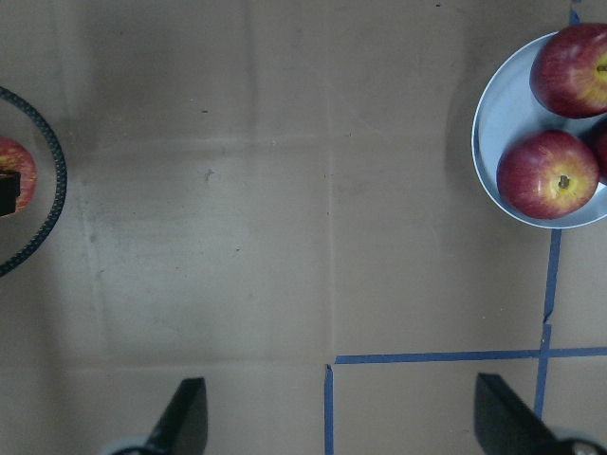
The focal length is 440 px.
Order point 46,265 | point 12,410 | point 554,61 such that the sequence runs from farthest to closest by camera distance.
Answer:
1. point 12,410
2. point 46,265
3. point 554,61

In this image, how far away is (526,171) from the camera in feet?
1.238

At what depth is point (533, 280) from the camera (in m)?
0.460

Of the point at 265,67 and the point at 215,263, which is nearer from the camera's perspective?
the point at 265,67

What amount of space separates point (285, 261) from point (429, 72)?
0.759 ft

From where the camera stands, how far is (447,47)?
0.412 m

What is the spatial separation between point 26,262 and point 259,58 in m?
0.316

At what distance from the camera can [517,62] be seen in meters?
0.400

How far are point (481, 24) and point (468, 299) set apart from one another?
0.271 metres

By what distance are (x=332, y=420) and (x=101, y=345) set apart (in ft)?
0.874

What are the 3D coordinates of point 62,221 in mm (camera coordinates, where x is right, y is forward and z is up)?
(-246, 445, 8)

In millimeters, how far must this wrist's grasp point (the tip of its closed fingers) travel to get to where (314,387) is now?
347

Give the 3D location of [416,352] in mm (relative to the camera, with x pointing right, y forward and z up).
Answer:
(122, 478, -134)

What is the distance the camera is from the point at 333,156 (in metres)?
0.433

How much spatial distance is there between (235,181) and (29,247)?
0.222m

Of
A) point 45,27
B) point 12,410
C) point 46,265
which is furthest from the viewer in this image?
point 12,410

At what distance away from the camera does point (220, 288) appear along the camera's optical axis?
1.514 ft

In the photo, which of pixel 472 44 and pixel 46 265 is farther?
pixel 46 265

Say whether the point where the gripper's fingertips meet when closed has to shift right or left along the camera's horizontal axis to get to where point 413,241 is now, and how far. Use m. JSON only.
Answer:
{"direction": "right", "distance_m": 0.100}

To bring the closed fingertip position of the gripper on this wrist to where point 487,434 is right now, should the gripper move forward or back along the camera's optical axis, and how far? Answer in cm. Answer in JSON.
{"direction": "back", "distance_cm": 2.6}

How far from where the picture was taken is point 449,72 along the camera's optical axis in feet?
1.366

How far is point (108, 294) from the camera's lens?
462mm

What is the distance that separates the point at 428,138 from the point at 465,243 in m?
0.114

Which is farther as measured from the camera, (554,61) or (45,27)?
(45,27)

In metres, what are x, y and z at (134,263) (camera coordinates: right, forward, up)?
(-0.176, 0.455, -0.036)

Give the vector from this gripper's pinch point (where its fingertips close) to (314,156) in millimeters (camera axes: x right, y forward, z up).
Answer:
(-3, 273, 129)

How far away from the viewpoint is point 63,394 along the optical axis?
486 mm
